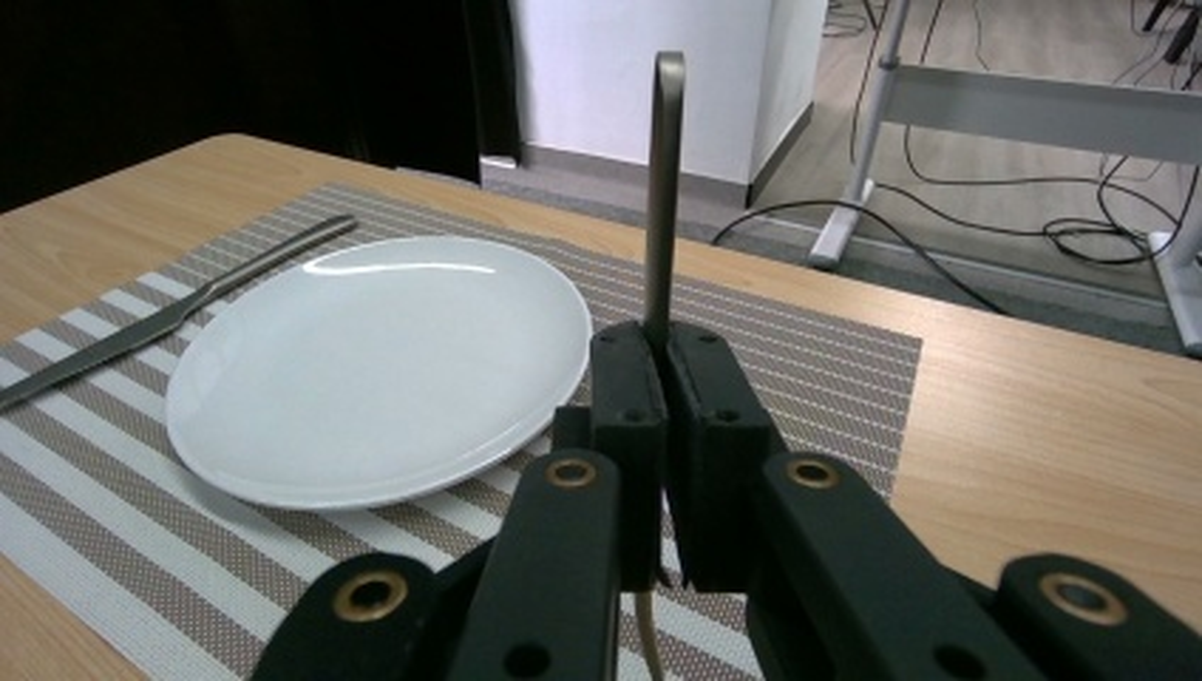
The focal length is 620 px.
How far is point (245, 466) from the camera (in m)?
0.251
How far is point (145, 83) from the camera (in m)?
1.125
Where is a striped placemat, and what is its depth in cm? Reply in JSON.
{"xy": [182, 566], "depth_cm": 23.2}
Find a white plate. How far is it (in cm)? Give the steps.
Position in the image: (378, 375)
Edge pixels: (167, 427), (588, 321)
Span in pixels = sqrt((588 - 167)^2 + (427 - 321)^2) = 434 px
Real span ≈ 19.4 cm
Distance from the camera = focal length * real span / span in pixels = 620 * 19.4 / 434 = 27.7 cm
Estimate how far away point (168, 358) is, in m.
0.327
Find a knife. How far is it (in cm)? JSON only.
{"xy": [151, 327], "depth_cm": 34.2}
